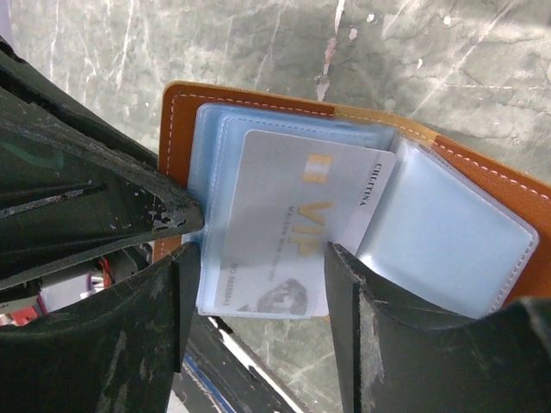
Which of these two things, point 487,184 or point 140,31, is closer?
point 487,184

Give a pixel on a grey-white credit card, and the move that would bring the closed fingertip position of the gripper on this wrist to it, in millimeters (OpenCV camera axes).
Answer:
(292, 215), offset (12, -15, -11)

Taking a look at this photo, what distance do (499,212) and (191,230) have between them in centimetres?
10.1

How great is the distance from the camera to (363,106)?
0.149 meters

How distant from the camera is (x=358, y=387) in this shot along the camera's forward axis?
0.297 ft

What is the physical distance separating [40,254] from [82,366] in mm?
79

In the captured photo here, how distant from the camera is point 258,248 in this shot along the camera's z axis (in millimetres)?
145

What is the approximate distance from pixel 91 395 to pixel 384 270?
0.358ft

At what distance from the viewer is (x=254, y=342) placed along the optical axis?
0.789 ft

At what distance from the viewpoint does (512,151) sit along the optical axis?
0.116 meters

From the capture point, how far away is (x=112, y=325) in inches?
2.84

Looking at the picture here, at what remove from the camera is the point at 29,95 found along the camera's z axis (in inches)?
4.62

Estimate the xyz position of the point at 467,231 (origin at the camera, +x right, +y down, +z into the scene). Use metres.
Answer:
(0.061, 0.008, 0.118)

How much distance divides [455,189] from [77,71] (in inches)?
14.12

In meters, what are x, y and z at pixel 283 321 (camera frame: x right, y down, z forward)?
(0.005, 0.066, 0.215)

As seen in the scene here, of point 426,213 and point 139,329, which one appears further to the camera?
point 426,213

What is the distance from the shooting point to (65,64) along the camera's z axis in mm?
368

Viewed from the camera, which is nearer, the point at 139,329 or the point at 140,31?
the point at 139,329
